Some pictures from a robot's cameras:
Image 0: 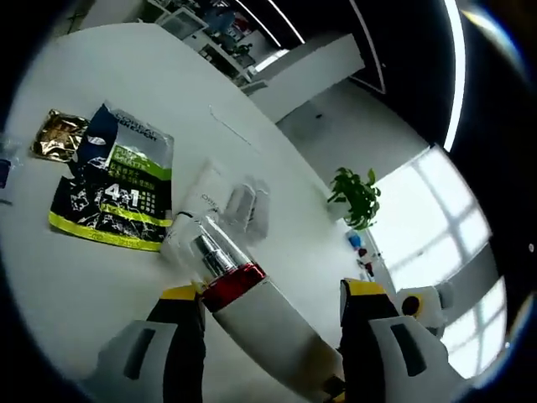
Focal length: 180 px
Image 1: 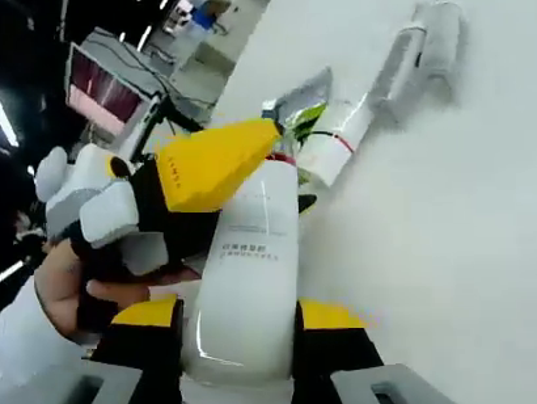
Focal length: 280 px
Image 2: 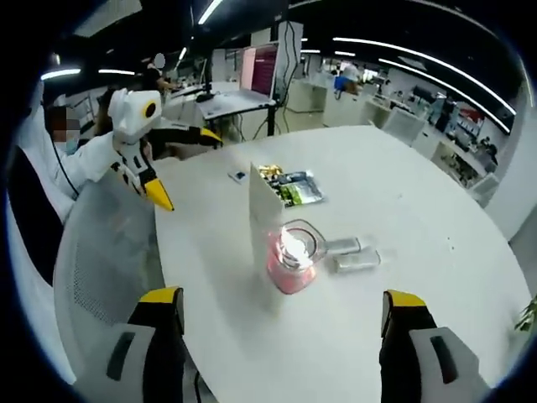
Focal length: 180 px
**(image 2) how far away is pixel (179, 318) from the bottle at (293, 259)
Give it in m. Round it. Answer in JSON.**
{"value_m": 0.08}

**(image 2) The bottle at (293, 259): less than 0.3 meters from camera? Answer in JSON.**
{"value": true}

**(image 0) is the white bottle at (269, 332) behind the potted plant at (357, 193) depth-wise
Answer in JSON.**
{"value": false}

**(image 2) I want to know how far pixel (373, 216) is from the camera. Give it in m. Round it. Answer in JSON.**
{"value_m": 0.37}

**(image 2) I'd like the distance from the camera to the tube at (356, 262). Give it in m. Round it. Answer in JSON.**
{"value_m": 0.26}

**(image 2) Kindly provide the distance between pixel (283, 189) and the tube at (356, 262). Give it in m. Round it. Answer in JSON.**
{"value_m": 0.23}

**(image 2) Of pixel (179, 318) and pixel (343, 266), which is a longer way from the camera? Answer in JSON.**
{"value": "pixel (343, 266)"}

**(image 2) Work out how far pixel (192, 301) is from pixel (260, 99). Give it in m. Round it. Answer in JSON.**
{"value_m": 0.67}

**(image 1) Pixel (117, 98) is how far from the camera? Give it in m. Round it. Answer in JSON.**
{"value_m": 0.56}

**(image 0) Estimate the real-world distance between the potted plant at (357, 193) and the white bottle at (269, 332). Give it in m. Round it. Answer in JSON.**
{"value_m": 0.96}

